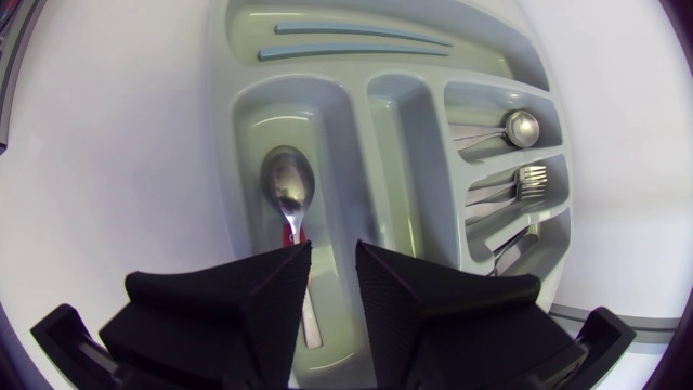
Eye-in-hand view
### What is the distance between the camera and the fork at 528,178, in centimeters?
I'd estimate 22.4 cm.

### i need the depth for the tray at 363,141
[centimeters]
About 11.5 cm.

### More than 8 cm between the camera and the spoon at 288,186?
yep

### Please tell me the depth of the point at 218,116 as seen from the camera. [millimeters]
The depth is 99 mm.

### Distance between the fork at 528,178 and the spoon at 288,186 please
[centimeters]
It's about 26.7 cm.

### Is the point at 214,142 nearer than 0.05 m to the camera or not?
nope

